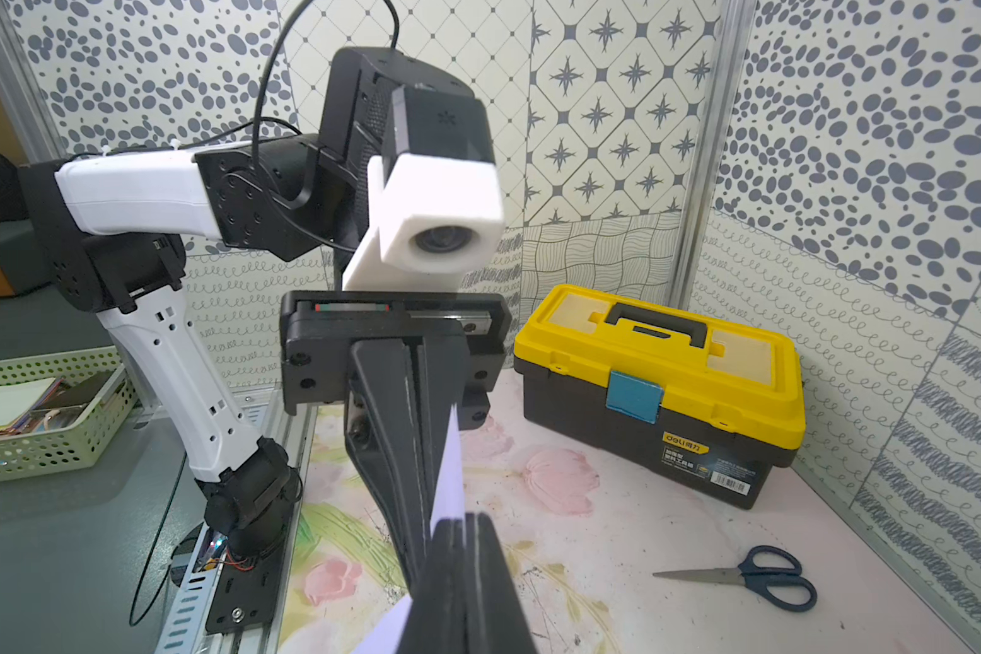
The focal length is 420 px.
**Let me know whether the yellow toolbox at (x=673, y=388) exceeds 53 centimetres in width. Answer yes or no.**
No.

